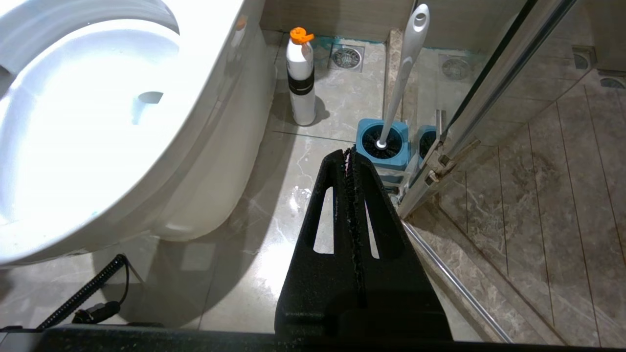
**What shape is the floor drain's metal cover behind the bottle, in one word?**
Square

**Distance of the bowl at pixel <98, 147> from the lens (cm)? Tell me briefly.**
It's 54.6cm away.

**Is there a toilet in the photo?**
Yes, there is a toilet on the left side.

**What's the range from the camera to the holder at pixel <364, 132> (cm)? Tell me briefly.**
About 60.6cm from the camera.

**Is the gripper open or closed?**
It looks closed.

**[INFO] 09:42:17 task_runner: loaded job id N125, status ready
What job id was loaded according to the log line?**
The loaded job id was N125.

